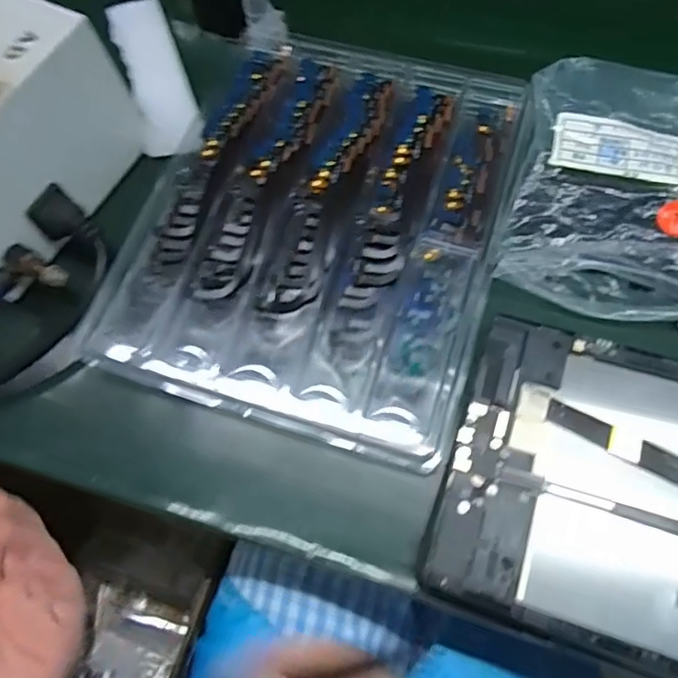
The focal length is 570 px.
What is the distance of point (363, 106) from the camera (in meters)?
0.398

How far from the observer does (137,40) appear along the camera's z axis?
456 millimetres

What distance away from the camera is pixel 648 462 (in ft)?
0.936

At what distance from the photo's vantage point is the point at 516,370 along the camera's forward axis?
30.9 centimetres

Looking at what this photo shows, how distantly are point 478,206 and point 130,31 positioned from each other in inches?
12.33

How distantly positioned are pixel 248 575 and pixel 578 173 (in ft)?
1.164

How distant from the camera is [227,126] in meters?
0.393

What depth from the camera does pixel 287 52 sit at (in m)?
0.424

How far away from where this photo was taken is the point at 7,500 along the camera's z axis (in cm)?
26.9

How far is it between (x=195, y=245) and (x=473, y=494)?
0.217 metres

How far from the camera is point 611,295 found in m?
0.341

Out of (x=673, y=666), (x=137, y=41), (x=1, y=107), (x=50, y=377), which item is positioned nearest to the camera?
(x=673, y=666)

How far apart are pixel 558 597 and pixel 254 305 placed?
0.726 ft

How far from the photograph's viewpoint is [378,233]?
0.353 metres

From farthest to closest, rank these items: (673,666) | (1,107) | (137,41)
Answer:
(137,41)
(1,107)
(673,666)

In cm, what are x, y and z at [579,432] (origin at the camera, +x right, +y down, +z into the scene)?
(12.5, 4.8, 29.2)

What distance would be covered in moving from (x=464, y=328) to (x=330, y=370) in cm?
8.4

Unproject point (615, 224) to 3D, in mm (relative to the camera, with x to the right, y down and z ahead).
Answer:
(172, -71, 350)

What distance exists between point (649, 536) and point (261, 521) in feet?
0.666

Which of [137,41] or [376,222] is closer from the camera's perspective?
[376,222]

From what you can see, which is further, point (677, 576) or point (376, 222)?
point (376, 222)

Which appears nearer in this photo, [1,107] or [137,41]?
[1,107]

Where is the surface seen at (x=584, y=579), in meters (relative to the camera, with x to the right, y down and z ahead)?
(0.116, 0.114, 0.268)
